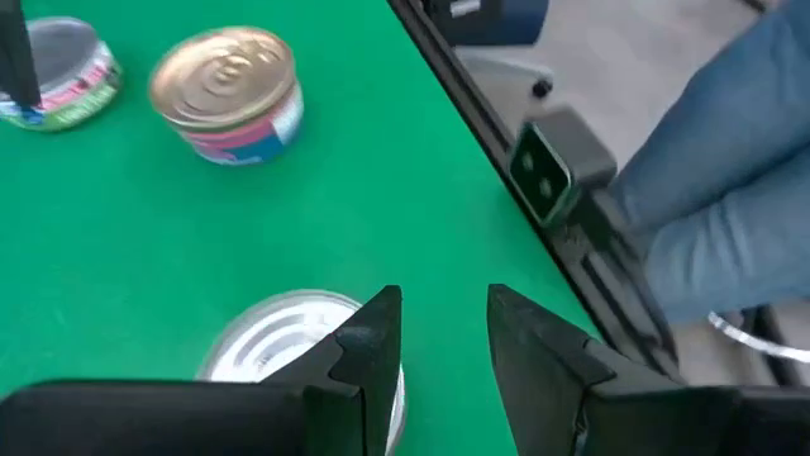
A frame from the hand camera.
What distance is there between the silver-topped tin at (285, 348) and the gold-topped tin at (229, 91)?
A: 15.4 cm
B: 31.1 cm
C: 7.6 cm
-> A
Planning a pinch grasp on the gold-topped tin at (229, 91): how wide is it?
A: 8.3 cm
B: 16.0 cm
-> A
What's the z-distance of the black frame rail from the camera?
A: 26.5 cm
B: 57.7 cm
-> A
